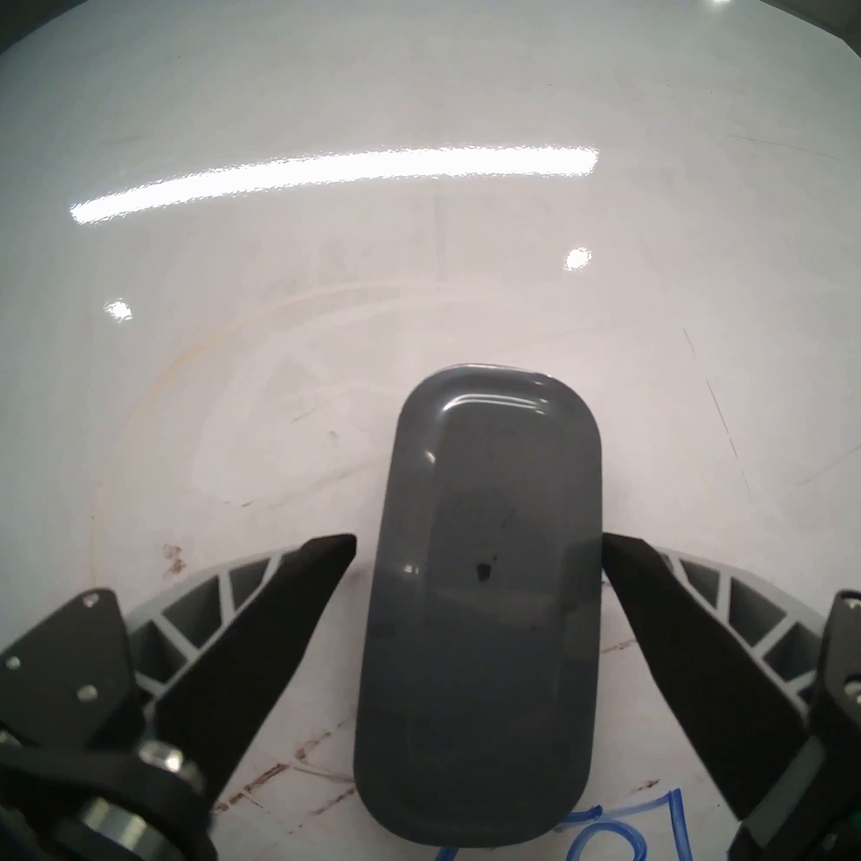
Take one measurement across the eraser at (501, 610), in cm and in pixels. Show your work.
True size ~ 5.5 cm
Opposite edges: (369, 598), (600, 619)
Apparent size = sqrt((600 - 369)**2 + (619 - 598)**2) = 232 px
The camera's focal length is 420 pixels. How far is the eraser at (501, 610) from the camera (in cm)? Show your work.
Depth = focal length * true size / apparent size = 420 * 5.5 / 232 = 10.0 cm
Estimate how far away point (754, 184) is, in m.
0.20
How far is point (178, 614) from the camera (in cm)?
6.9
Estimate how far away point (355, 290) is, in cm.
15.3
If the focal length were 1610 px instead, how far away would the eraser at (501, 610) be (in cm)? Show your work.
Depth = focal length * true size / apparent size = 1610 * 5.5 / 232 = 38.2 cm
